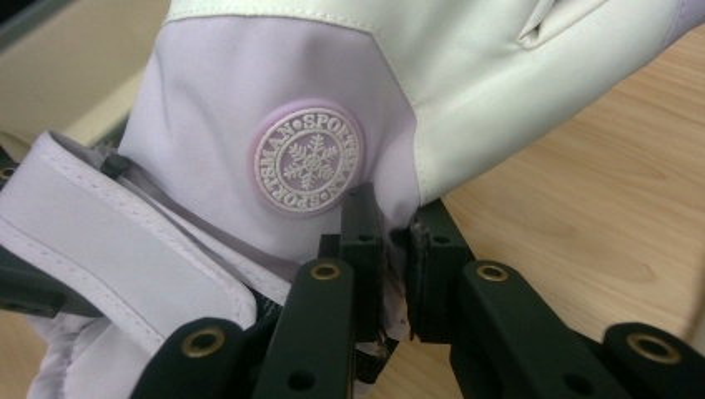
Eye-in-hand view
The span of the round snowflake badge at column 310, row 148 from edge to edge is 2.6 cm.
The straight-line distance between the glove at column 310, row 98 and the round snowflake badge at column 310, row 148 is 1.2 cm.
